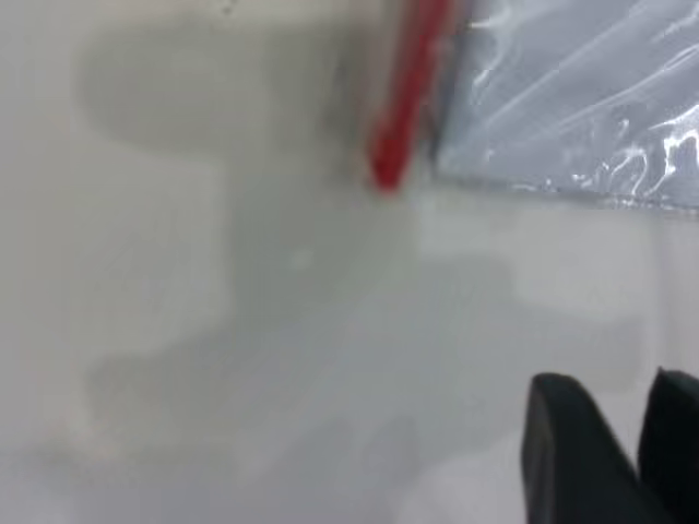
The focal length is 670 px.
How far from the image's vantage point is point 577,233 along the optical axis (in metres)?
0.193

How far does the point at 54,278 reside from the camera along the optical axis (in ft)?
0.553

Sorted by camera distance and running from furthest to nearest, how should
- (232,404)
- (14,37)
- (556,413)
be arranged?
(232,404)
(14,37)
(556,413)

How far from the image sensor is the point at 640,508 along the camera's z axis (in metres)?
0.080

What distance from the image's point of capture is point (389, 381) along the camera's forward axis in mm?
192

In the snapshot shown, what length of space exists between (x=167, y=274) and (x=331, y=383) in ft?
0.178

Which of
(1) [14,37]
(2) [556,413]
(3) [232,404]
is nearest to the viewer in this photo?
(2) [556,413]

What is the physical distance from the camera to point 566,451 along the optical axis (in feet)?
0.299

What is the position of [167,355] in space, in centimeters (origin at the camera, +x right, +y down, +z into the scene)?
(-5.0, 2.3, 17.8)

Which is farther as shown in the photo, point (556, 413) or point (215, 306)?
point (215, 306)

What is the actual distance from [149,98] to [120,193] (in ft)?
0.080

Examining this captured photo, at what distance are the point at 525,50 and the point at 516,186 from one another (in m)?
0.036

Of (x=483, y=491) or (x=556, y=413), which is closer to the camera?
(x=556, y=413)

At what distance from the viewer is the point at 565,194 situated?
0.625 feet

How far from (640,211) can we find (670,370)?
2.06 inches

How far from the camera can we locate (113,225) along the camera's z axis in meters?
0.168

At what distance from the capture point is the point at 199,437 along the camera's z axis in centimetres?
18.5

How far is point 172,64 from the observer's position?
162 mm

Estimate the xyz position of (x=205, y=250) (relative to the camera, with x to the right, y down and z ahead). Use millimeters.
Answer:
(-39, -5, 174)

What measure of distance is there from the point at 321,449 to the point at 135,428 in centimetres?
5.1

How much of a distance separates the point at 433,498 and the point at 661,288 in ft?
0.306

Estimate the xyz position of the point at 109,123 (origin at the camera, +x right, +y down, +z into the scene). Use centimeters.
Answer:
(-6.0, -3.5, 16.3)
